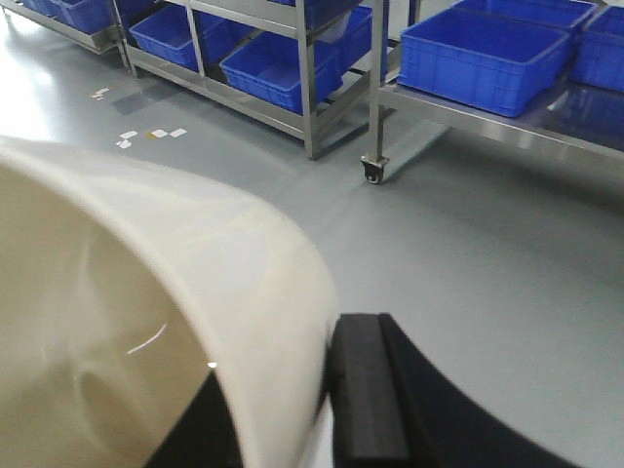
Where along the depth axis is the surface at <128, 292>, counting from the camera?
18 cm

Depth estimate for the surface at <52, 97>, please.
244 cm

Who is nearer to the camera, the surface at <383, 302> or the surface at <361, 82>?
the surface at <383, 302>

